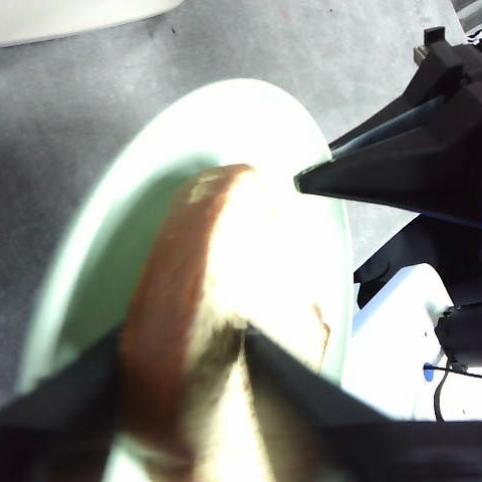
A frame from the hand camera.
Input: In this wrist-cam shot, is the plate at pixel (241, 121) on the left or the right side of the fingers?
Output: right
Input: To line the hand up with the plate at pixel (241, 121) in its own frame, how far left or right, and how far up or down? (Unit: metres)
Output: right by 0.020 m and up by 0.054 m
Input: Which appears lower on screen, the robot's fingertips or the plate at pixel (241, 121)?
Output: the robot's fingertips
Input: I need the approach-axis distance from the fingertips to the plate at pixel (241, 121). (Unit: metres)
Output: 0.059 m
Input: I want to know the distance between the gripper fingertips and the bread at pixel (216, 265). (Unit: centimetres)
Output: 3.2 cm
